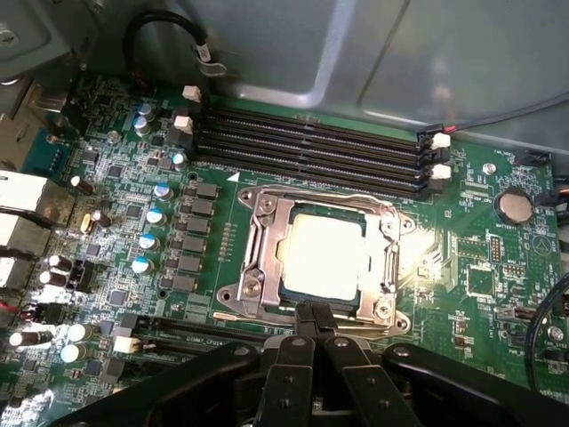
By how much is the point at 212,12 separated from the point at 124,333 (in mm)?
158

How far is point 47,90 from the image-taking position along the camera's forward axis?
185 millimetres

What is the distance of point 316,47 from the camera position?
0.177 meters

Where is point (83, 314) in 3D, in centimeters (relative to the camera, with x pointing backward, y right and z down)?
(-17.2, -10.0, 4.8)

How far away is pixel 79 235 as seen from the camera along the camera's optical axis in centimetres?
18.3

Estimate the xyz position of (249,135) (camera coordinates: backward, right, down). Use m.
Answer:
(-0.206, -0.020, -0.048)

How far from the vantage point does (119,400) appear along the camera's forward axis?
7.7cm

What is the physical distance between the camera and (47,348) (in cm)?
16.6

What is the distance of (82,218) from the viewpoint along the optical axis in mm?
186

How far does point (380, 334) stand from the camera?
0.593 feet

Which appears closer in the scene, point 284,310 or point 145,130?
point 284,310

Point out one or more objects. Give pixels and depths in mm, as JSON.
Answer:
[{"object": "metal-framed socket", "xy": [257, 253], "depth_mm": 184}, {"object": "cpu", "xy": [324, 259], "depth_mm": 183}]

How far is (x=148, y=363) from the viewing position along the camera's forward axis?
6.42 inches

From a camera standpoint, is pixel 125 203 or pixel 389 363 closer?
pixel 389 363

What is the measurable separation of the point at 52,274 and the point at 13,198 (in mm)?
39

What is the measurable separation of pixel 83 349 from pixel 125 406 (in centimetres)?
11.0

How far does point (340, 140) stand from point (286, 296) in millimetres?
99

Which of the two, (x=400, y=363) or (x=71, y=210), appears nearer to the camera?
(x=400, y=363)
